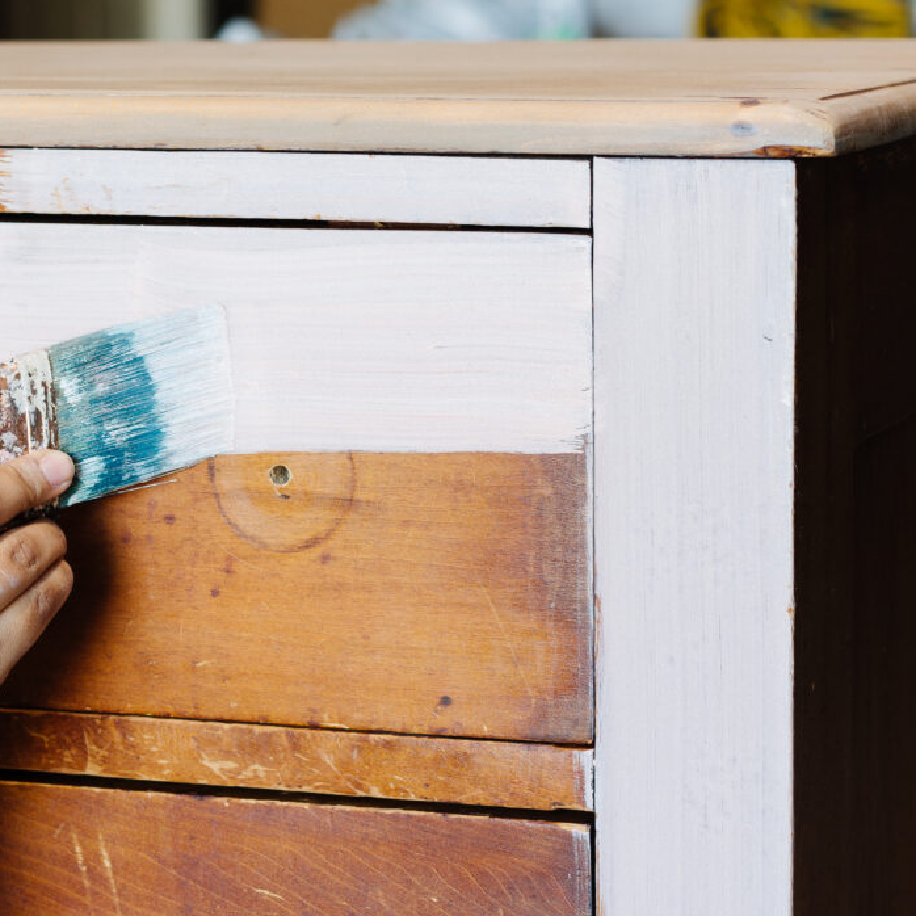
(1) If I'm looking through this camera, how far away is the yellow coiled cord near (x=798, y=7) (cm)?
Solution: 283.9 centimetres.
